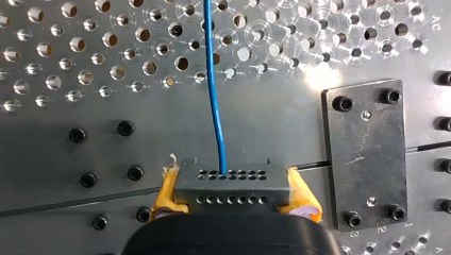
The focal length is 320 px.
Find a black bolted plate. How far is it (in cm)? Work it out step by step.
Position in the image: (364, 128)
Edges: (361, 85), (377, 225)
Apparent span = sqrt((377 - 361)^2 + (225 - 85)^2) = 141 px
True span ≈ 9.9 cm
Depth = focal length * true span / apparent span = 320 * 9.9 / 141 = 22.5 cm
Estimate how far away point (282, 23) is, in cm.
19.9
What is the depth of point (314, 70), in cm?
20.6
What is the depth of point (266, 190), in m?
0.108
